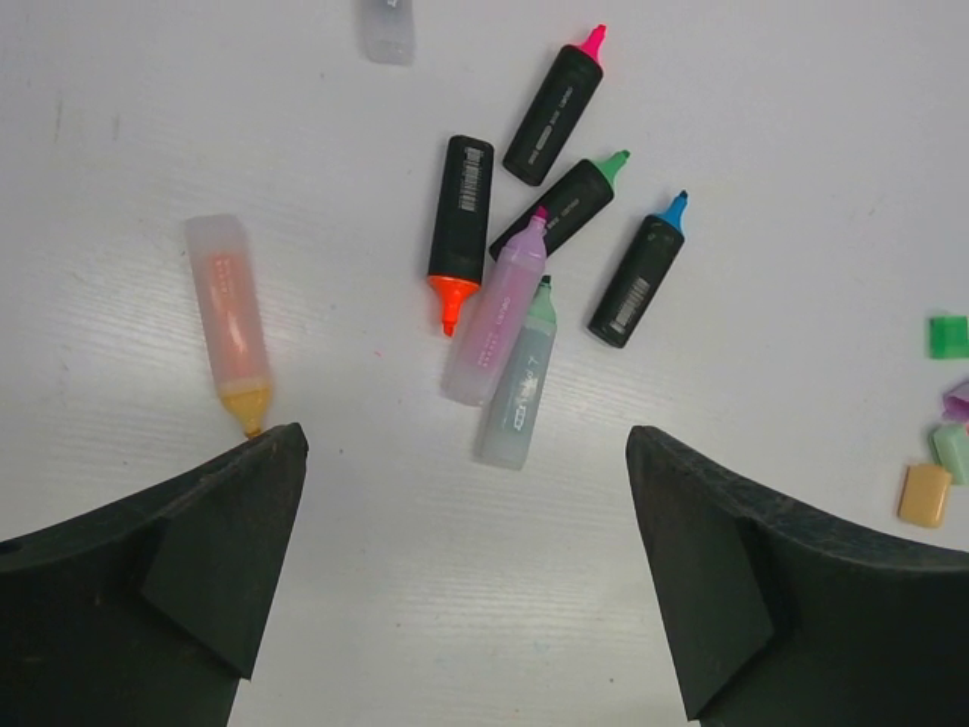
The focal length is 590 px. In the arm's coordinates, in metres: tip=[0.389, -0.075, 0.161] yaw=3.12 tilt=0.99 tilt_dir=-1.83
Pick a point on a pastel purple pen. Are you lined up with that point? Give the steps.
Pastel purple pen: pixel (482, 355)
Spot straight below the gripper: (374, 423)
Error right in the image: about 0.050 m
Error up in the image: about 0.033 m
Image right, in the arm's axes = (cos(yaw), sin(yaw)) = (cos(3.12), sin(3.12)) = (-1.000, 0.022)
Image up, in the arm's axes = (-sin(yaw), cos(yaw)) = (-0.022, -1.000)
Move = error right * image right + error up * image up = 0.050 * (-1.000, 0.022) + 0.033 * (-0.022, -1.000) = (-0.051, -0.032) m
New position = tip + move = (0.389, -0.075) + (-0.051, -0.032) = (0.338, -0.107) m
Length of the move = sqrt((-0.051)^2 + (-0.032)^2) = 0.060 m
Lined up (within 0.02 m)? 0.060 >= 0.02, so no
